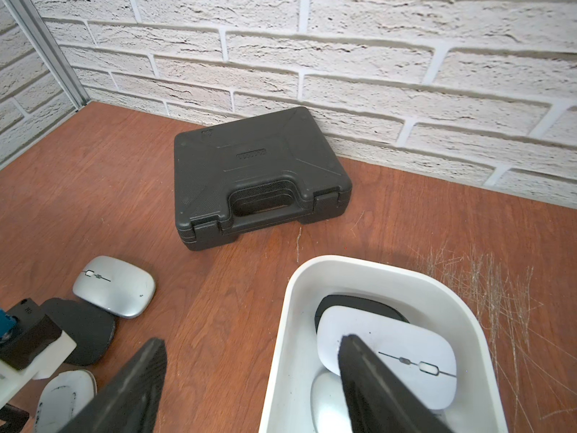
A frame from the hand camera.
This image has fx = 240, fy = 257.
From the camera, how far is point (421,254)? 34.6 centimetres.
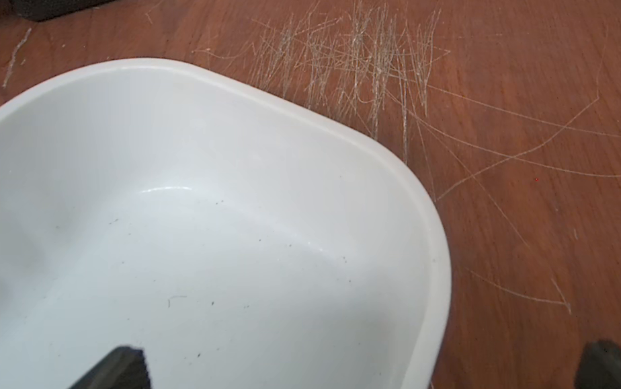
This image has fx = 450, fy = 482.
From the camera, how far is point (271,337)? 18.2 centimetres.
